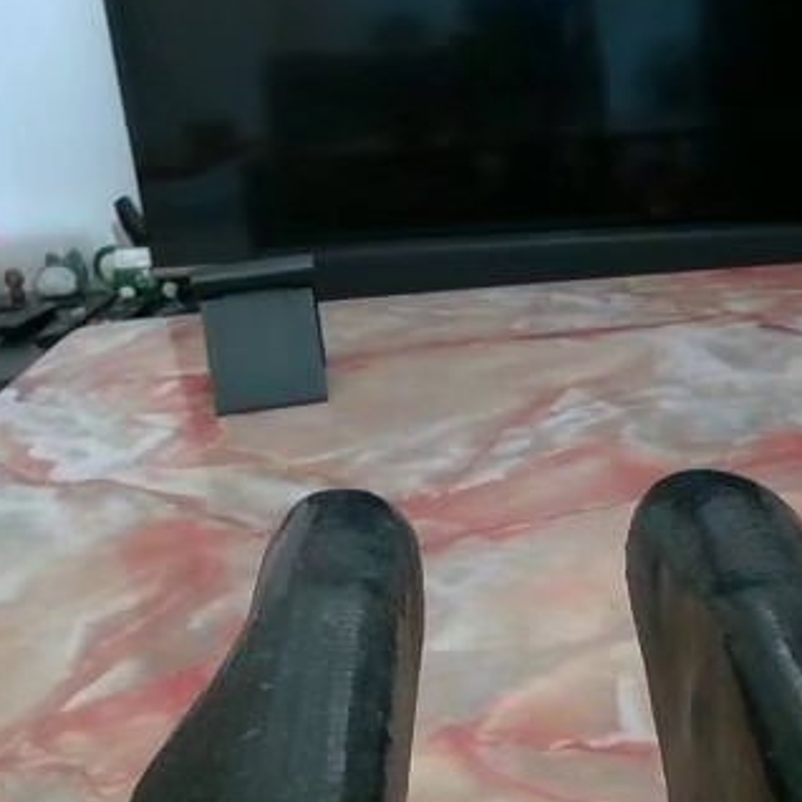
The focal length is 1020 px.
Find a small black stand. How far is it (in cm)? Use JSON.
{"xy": [261, 311], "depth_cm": 58.7}
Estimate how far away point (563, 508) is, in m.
0.44
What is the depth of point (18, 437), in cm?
58.1
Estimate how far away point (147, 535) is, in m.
0.45
